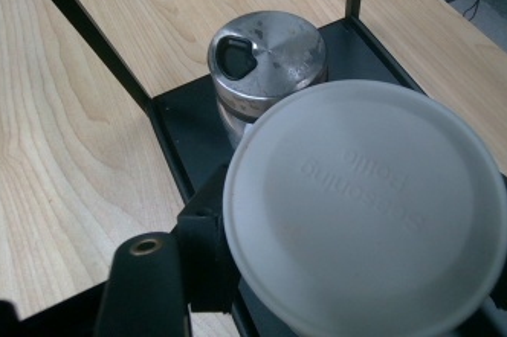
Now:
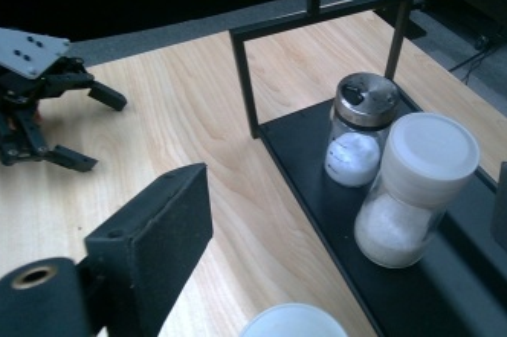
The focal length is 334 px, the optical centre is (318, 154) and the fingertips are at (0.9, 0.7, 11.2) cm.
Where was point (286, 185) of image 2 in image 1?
[178, 192]
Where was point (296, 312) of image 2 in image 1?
out of view
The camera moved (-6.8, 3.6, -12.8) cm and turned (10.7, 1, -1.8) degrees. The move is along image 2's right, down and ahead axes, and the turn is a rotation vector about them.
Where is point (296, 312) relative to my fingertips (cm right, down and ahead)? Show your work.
In image 1: out of view, so can't triangulate
Depth by eye ≈ 15.6 cm
Right of the camera = (x − centre x) × depth / focal length = (296 − 318) × 15.6 / 334 = -1.0 cm
Down from the camera = (y − centre y) × depth / focal length = (312 − 154) × 15.6 / 334 = 7.4 cm
Offset = (right, down, depth) − fingertips = (-1.0, 7.4, 15.6) − (0.9, 0.7, 11.2) = (-1.9, 6.7, 4.4) cm
Would the fingertips close on that exact spot? no
